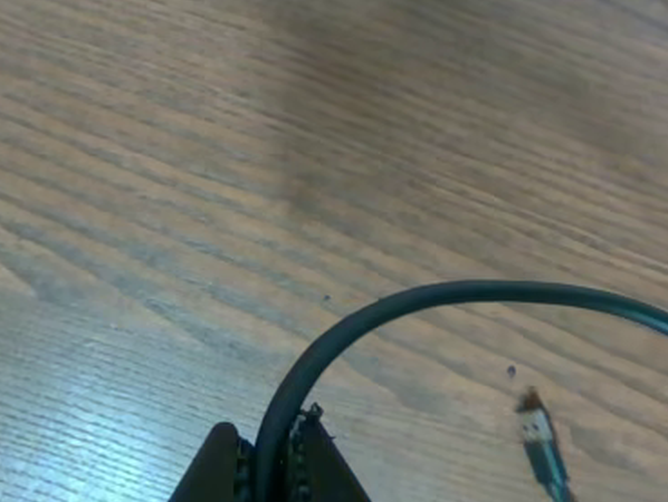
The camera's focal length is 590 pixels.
Estimate the camera's range to pixel x=274, y=472. Answer: 0.08 m.
Estimate the camera's range to pixel x=138, y=294. Answer: 0.24 m.
Estimate the camera's range to pixel x=556, y=231. Answer: 0.27 m.
Estimate the camera's range to pixel x=390, y=28. Answer: 0.26 m.
Estimate the camera's range to pixel x=247, y=78. Answer: 0.25 m.
